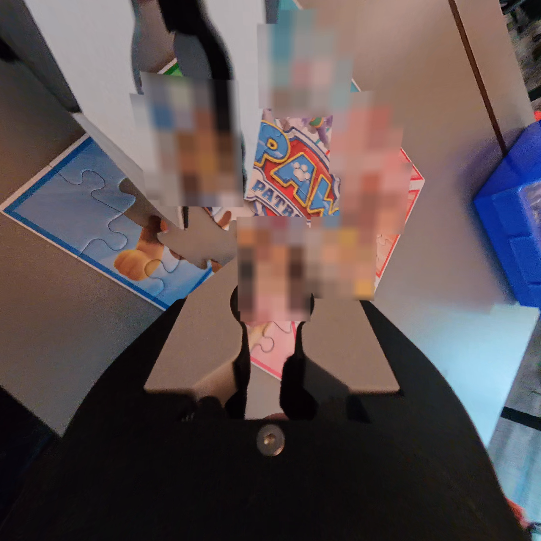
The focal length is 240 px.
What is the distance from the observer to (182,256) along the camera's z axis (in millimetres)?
153

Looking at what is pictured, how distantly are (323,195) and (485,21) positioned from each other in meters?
0.459

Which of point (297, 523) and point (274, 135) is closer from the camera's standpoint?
point (297, 523)

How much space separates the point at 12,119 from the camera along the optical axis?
121 millimetres

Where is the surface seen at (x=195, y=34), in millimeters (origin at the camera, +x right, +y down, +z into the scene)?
(-29, -92, 96)

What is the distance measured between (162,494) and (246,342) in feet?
0.130

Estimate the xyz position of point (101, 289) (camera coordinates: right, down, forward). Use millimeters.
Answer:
(-93, 10, 133)

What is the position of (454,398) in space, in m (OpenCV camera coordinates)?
(0.047, 0.033, 0.060)

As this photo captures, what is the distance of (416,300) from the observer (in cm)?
25.5

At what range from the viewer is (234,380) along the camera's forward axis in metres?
0.071

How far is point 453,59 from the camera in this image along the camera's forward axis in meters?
0.321

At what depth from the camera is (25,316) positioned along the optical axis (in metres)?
0.118

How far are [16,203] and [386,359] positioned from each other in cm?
17.7

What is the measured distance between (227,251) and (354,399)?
0.126m

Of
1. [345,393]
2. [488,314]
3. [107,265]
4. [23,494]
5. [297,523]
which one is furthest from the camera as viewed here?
[488,314]

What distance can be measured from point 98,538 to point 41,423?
29.6 centimetres

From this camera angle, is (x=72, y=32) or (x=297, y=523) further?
(x=72, y=32)

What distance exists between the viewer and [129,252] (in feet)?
0.458

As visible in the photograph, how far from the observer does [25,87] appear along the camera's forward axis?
0.124 meters

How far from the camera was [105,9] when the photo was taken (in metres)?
0.067

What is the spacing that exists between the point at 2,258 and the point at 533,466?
3.255 m

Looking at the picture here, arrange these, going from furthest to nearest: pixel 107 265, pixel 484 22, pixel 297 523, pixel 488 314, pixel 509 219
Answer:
pixel 484 22 > pixel 488 314 > pixel 509 219 > pixel 107 265 > pixel 297 523

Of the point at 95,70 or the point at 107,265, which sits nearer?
the point at 95,70
